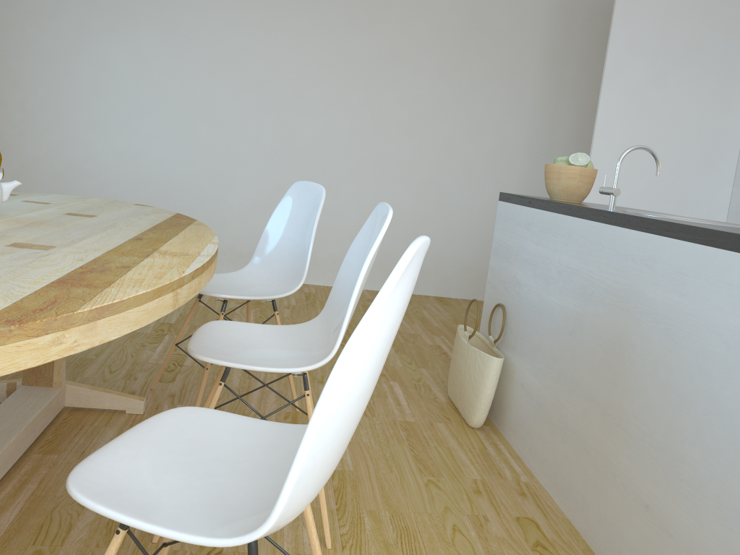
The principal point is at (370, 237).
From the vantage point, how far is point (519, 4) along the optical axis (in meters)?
5.03

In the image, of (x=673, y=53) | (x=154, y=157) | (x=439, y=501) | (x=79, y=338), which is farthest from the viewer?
(x=154, y=157)

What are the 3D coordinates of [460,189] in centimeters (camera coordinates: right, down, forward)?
(73, -38, 516)

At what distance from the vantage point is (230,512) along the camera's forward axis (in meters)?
0.97

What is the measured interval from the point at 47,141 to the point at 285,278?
10.1 ft

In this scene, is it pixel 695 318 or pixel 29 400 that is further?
pixel 29 400

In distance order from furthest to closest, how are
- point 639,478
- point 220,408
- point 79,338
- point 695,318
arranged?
point 220,408
point 639,478
point 695,318
point 79,338

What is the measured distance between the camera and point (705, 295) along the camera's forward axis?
145 cm

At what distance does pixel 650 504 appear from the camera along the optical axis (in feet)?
5.16

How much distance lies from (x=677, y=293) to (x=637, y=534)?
0.62m

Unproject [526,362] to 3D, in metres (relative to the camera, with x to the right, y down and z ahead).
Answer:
(0.59, 0.47, 2.40)

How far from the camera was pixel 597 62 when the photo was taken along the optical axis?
204 inches

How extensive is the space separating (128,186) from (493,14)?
10.2 feet

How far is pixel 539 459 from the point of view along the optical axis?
2.21 metres

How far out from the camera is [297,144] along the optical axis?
16.2ft

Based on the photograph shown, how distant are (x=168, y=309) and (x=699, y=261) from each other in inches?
46.8

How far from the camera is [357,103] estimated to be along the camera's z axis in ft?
16.3

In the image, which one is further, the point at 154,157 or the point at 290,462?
the point at 154,157

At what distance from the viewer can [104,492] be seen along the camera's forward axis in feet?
3.12

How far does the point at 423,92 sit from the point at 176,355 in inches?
116

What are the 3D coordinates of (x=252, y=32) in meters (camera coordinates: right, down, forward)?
(-0.88, -1.53, 4.79)

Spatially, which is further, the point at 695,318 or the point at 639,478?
the point at 639,478

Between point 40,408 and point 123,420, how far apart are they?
294 mm
